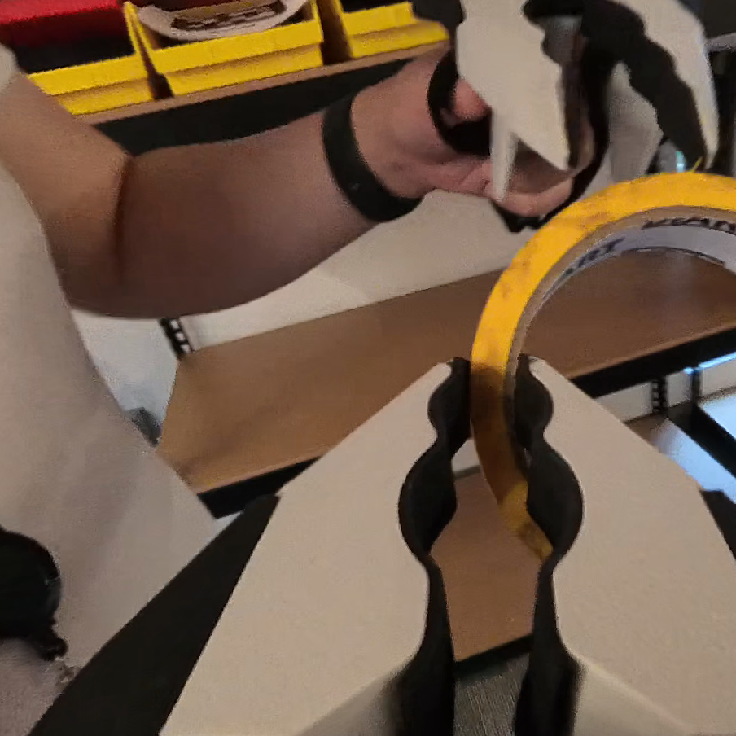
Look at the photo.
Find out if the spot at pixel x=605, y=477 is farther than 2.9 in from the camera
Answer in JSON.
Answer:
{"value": true}
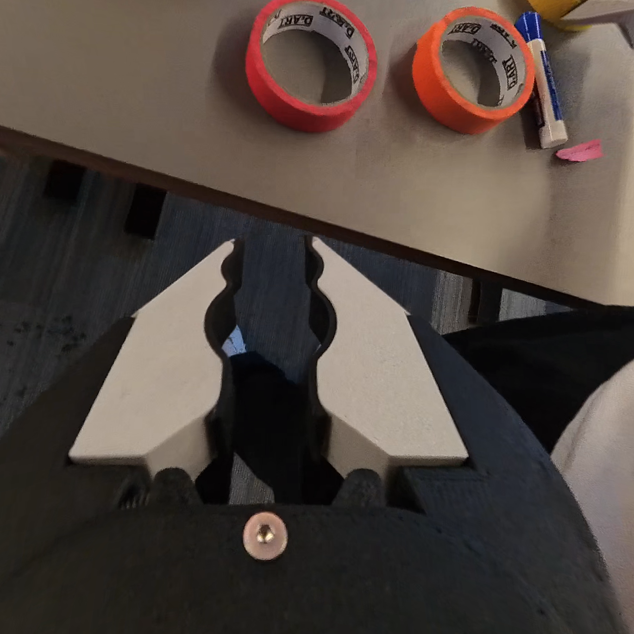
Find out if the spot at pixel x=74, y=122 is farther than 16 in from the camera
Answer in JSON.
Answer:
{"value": false}
